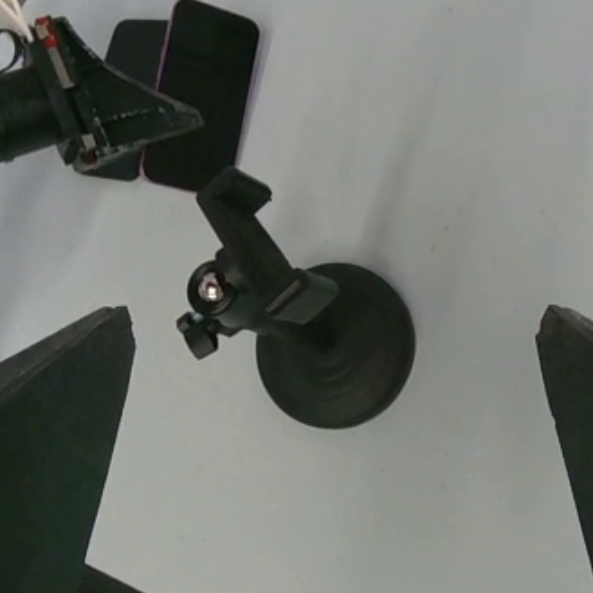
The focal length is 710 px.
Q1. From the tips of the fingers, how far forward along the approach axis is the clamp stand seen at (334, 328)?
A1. 17 cm.

